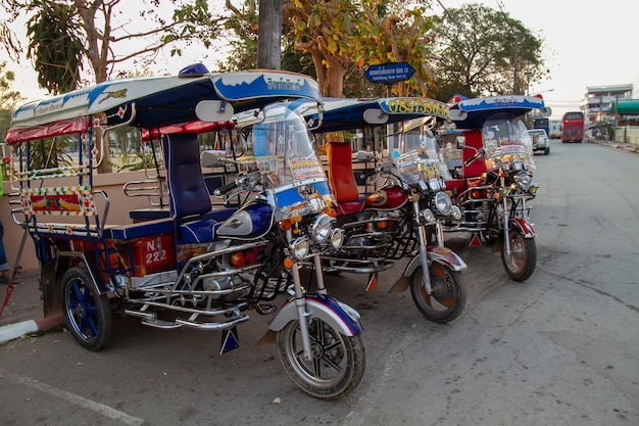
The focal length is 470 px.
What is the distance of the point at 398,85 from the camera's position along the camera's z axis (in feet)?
34.1

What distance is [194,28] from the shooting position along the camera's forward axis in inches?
337

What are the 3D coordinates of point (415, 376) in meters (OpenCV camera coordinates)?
(0.74, 1.25, 3.61)

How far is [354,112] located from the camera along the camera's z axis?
5770mm

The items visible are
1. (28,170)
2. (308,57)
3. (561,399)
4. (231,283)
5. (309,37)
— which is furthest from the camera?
(308,57)

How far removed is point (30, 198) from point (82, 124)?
4.35ft

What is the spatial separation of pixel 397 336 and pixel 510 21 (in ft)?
121

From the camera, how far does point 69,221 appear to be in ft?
14.3

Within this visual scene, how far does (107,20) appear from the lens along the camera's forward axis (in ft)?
28.2

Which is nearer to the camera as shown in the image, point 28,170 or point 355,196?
point 28,170

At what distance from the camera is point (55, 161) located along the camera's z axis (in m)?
6.39

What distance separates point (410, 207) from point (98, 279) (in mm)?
3086

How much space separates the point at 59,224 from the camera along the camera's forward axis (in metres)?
4.35

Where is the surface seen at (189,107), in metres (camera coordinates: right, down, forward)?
(-1.29, -1.04, 4.68)

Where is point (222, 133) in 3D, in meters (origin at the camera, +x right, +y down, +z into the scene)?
(-1.13, -0.93, 5.50)

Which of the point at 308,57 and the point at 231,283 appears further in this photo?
the point at 308,57

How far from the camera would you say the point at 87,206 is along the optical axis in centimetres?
391

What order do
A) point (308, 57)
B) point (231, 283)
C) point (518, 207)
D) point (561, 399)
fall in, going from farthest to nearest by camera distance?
point (308, 57)
point (518, 207)
point (231, 283)
point (561, 399)

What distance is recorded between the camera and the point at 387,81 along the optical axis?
22.5ft

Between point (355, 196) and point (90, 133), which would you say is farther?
point (355, 196)

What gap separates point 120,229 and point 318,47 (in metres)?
8.05

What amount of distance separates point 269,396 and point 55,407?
1546 mm

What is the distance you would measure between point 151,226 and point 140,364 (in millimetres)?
1182
